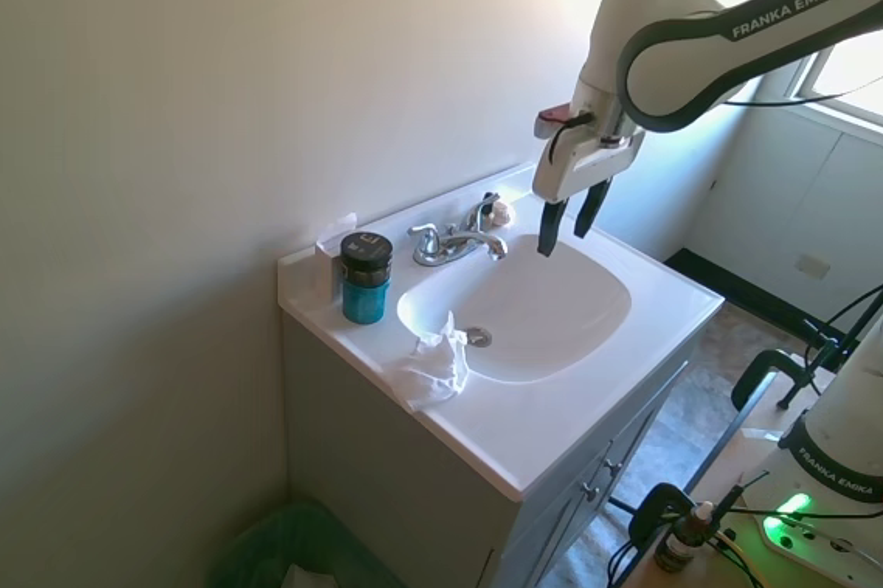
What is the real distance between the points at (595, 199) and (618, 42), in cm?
22.8
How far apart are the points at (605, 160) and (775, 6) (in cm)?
27.9
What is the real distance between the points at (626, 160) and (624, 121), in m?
0.12
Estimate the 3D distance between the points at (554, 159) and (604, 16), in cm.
15.3
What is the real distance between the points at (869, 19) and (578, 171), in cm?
30.9
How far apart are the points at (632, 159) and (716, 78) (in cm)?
28.1
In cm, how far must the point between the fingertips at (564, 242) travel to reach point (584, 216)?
4.9
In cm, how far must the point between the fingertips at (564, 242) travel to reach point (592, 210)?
5.8
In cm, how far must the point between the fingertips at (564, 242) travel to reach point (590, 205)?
6.2
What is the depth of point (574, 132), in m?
0.71
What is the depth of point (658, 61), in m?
0.56
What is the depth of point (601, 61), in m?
0.68
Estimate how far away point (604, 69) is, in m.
0.68
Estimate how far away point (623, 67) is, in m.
0.60
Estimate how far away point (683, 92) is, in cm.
56.6
